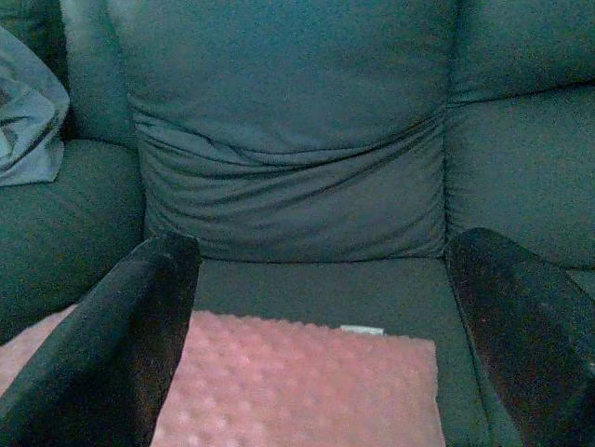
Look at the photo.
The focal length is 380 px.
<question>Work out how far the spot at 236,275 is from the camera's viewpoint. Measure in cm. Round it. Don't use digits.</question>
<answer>fifty-six centimetres</answer>
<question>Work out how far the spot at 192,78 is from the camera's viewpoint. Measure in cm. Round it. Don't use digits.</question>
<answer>fifty-three centimetres</answer>
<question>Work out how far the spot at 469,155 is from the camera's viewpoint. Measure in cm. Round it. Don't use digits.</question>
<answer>fifty-four centimetres</answer>
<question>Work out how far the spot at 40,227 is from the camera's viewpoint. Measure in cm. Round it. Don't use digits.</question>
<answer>fifty-one centimetres</answer>
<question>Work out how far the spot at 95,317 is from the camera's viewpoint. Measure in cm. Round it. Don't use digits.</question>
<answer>six centimetres</answer>
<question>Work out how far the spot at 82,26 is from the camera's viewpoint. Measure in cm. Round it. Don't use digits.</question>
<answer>sixty-four centimetres</answer>
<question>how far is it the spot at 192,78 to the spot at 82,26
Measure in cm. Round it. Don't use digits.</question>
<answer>twenty-eight centimetres</answer>
